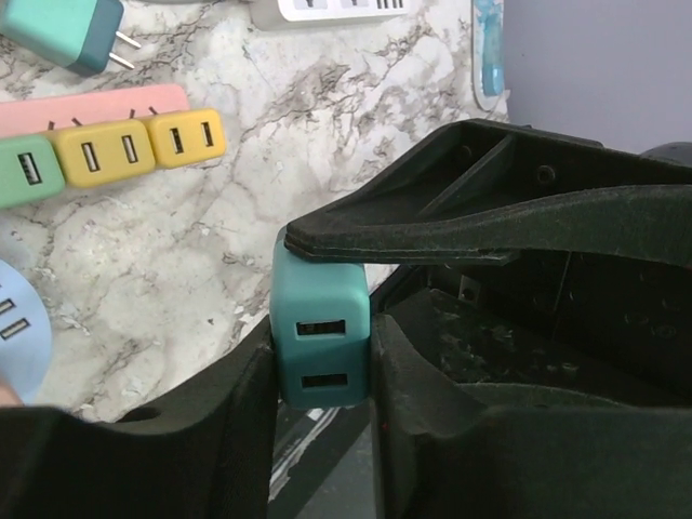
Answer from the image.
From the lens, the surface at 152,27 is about 0.29 metres away.
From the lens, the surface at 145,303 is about 0.31 metres away.
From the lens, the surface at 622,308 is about 0.15 metres away.
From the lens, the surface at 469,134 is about 0.16 metres away.
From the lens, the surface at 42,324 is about 0.24 metres away.
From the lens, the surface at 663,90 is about 0.57 metres away.
